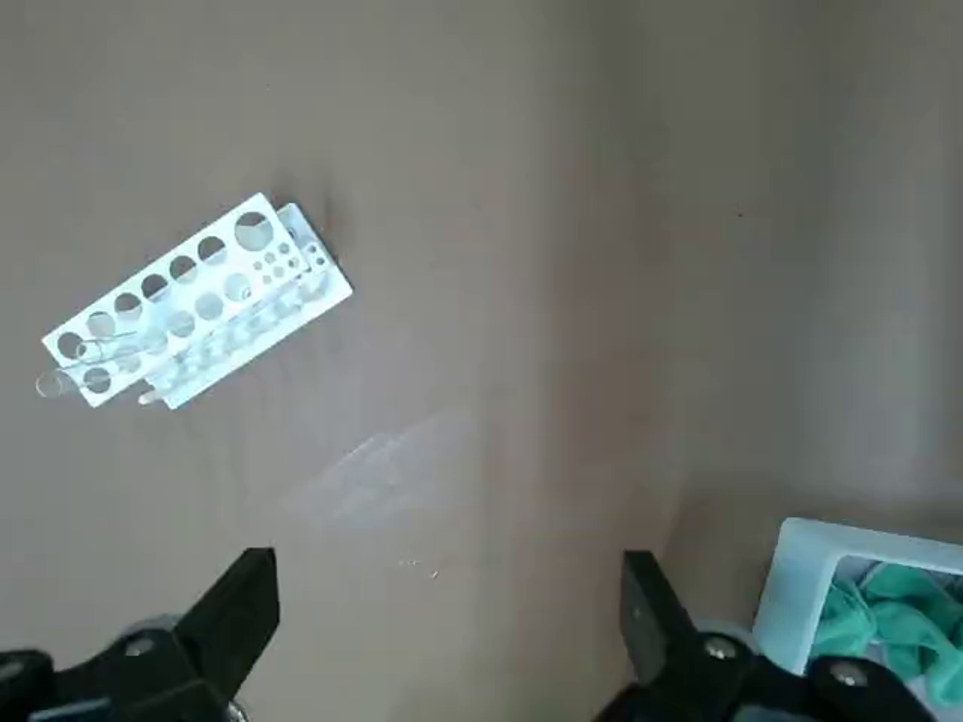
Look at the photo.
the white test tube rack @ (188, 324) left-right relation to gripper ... Left.
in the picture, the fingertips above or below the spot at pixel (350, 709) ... Above.
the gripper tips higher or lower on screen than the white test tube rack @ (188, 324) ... Lower.
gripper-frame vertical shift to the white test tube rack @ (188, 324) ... 47 mm up.
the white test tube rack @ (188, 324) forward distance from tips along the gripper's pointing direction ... 317 mm.
